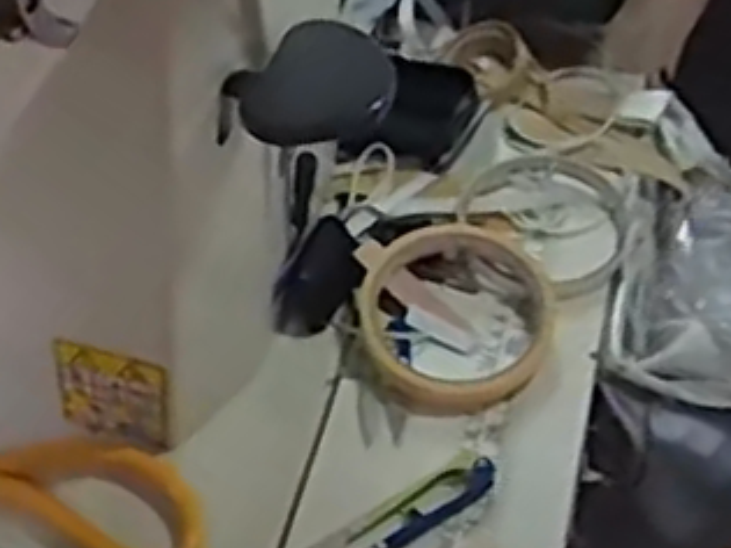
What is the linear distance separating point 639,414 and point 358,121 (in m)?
0.247

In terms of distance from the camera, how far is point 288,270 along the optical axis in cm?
60.7

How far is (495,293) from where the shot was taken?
63.2cm

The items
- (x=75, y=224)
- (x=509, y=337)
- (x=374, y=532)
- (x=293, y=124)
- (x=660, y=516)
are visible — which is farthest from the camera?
(x=660, y=516)

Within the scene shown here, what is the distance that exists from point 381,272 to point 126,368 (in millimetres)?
147

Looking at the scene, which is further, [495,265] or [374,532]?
[495,265]

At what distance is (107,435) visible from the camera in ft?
1.859

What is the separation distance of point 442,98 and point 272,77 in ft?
0.813

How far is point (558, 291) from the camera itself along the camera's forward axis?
619mm

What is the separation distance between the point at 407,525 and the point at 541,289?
5.49 inches

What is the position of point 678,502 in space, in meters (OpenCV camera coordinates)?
(0.160, 0.117, 0.678)

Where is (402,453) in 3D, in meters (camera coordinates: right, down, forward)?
(0.016, 0.080, 0.578)

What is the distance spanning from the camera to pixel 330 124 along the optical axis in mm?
439

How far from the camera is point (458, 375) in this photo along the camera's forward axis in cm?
59.3

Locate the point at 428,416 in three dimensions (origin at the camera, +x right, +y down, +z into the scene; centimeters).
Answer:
(2.8, 6.4, 58.6)

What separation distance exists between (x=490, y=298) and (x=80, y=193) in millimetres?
237

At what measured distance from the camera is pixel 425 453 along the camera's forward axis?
22.68 inches

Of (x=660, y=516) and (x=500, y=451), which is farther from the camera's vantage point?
(x=660, y=516)

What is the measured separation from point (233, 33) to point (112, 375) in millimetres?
174

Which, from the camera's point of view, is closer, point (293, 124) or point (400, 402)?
point (293, 124)

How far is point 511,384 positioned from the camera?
0.584 metres

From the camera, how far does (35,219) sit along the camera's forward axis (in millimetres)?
482

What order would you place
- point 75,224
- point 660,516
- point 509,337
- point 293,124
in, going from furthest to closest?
1. point 660,516
2. point 509,337
3. point 75,224
4. point 293,124
